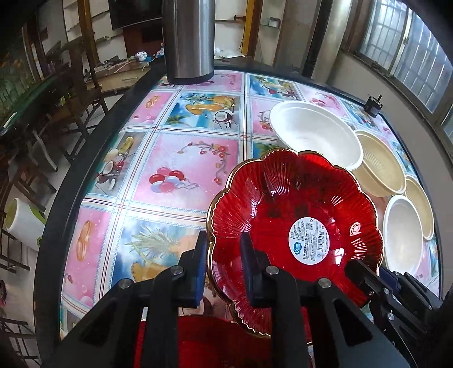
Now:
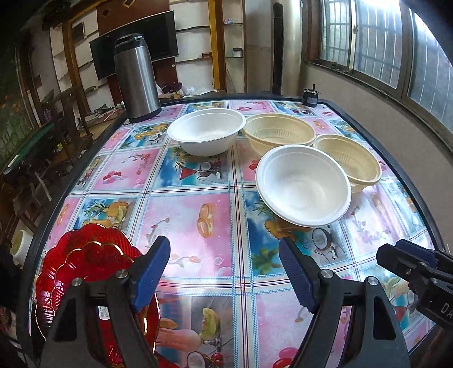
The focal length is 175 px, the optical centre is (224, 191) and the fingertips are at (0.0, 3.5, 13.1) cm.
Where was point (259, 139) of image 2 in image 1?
[368, 170]
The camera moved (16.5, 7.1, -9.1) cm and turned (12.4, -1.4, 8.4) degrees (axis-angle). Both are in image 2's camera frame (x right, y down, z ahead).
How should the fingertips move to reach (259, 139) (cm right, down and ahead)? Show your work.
Match in image 1: (368, 170)
Lens distortion: too large to triangulate
Depth by eye ≈ 26.7 cm
Right of the camera ≈ 5.5 cm
Down from the camera ≈ -8.3 cm
Offset = (right, down, depth) − fingertips = (5.5, -8.3, 26.7) − (0.0, 3.5, 13.1) = (5.5, -11.8, 13.6) cm
Between the fingers? no
